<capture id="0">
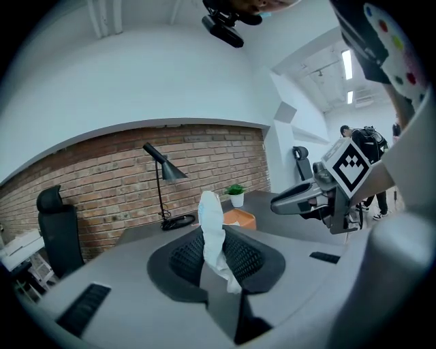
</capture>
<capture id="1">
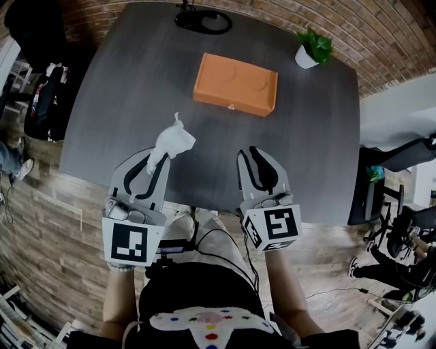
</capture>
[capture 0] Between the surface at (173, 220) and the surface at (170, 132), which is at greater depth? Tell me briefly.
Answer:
The surface at (170, 132) lies farther out.
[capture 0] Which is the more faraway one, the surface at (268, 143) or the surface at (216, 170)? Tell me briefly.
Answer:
Farther: the surface at (268, 143)
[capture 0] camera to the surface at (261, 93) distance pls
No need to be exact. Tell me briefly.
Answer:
About 97 centimeters.
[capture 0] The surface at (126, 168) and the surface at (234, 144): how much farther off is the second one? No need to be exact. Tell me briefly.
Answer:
About 39 centimeters.
